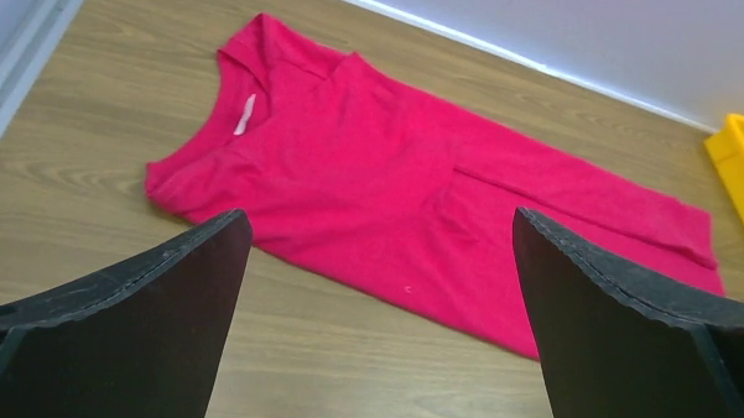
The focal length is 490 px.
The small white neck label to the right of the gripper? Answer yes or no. no
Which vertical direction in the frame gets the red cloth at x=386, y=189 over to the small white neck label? up
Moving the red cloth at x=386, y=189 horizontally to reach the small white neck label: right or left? left
